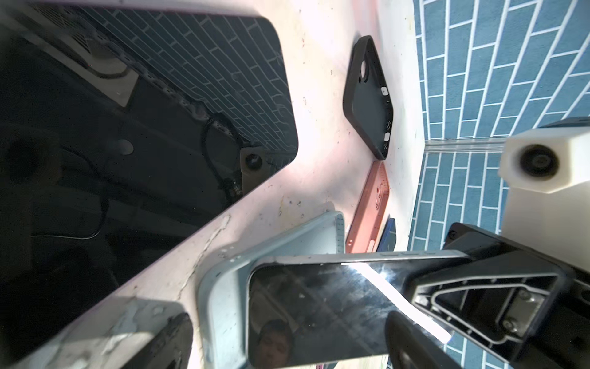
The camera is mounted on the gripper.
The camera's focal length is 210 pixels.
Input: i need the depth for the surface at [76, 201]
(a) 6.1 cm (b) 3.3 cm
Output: (a) 6.1 cm
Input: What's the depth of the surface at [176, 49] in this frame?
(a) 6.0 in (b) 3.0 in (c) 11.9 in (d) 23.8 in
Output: (b) 3.0 in
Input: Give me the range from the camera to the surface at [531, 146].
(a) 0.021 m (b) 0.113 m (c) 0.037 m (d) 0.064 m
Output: (b) 0.113 m
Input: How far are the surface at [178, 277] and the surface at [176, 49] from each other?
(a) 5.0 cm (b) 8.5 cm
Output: (b) 8.5 cm
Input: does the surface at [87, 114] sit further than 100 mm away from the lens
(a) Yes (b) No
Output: (b) No
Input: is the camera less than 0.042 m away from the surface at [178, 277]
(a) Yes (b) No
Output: (b) No
